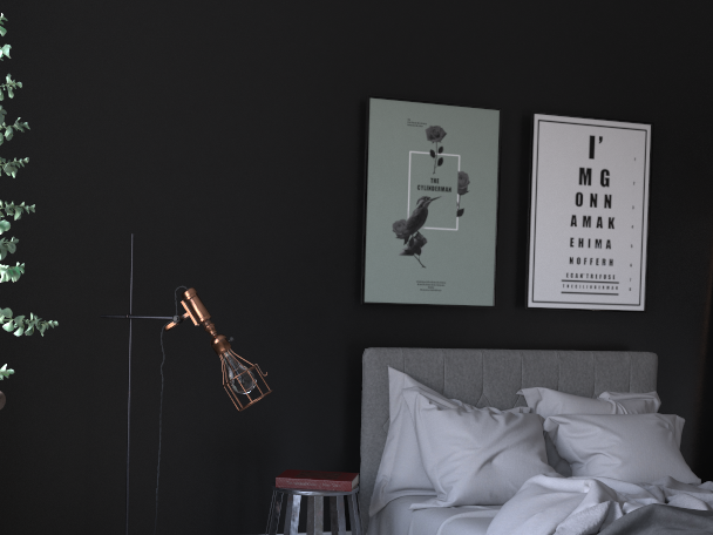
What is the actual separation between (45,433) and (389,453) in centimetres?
170

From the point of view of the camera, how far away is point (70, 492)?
4840 mm

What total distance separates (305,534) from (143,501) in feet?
2.87

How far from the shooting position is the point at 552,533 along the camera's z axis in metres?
3.90

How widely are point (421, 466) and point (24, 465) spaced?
1.92m

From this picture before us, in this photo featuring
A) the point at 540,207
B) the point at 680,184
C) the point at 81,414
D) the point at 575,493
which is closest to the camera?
the point at 575,493

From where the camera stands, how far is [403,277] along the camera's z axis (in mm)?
5517

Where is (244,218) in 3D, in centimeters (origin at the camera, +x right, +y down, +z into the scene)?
(-56, -24, 524)

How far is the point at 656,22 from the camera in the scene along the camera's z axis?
6248mm

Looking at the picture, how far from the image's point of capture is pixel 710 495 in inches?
179

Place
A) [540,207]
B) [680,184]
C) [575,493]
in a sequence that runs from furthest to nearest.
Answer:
[680,184], [540,207], [575,493]

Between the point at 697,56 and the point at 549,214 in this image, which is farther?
the point at 697,56

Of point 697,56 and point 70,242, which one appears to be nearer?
point 70,242

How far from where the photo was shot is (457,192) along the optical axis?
5.66 metres

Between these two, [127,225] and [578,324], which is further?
[578,324]

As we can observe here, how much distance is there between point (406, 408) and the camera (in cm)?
523

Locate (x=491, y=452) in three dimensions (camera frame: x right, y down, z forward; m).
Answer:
(0.63, 0.86, 4.88)

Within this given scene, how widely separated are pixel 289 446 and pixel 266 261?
96cm

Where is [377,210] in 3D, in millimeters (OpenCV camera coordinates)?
(102, -291, 5471)

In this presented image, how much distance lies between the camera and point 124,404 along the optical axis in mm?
4963

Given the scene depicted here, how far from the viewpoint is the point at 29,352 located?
4.80 meters

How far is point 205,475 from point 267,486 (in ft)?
1.10

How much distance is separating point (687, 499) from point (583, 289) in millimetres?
1842
